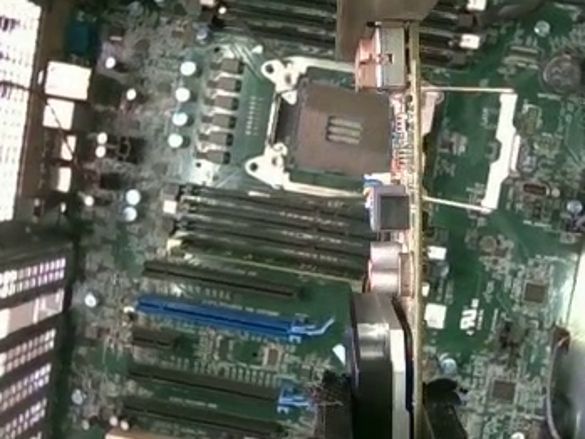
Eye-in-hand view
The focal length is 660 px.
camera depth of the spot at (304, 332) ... 0.373m
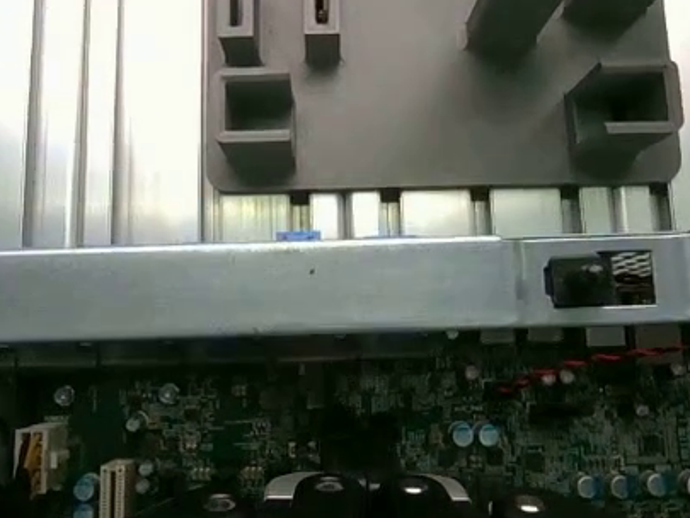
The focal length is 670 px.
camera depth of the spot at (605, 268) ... 0.124m
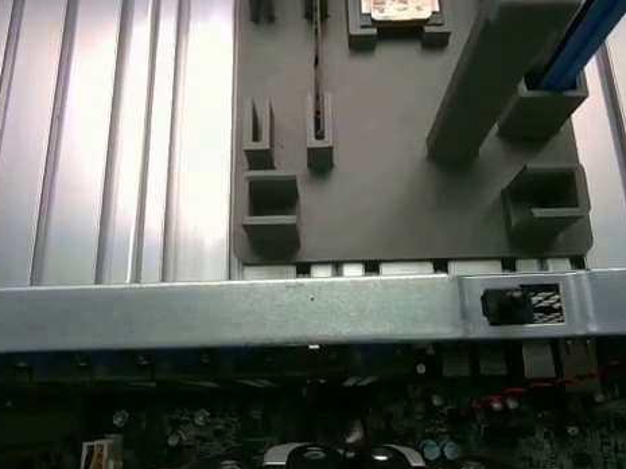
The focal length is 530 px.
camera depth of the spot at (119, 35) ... 0.377m
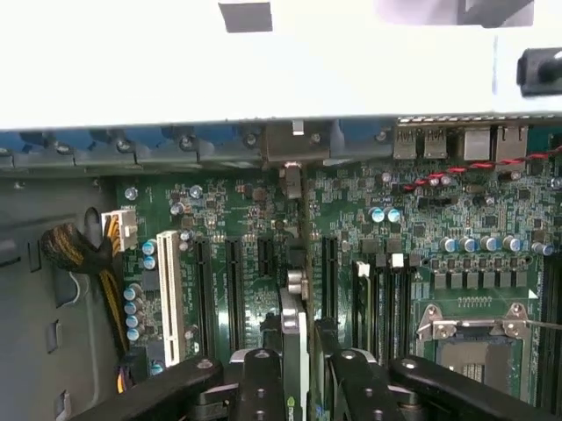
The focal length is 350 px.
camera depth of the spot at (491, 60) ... 0.067m
